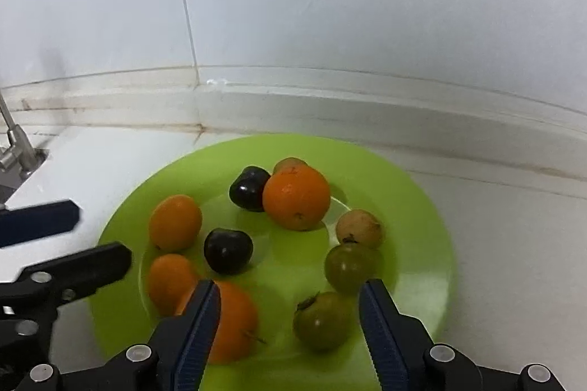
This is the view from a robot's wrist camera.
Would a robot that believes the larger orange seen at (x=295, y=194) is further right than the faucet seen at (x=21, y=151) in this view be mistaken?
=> no
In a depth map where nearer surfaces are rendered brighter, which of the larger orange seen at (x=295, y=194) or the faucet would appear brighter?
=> the larger orange
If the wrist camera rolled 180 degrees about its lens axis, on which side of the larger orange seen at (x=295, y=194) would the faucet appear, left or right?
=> right
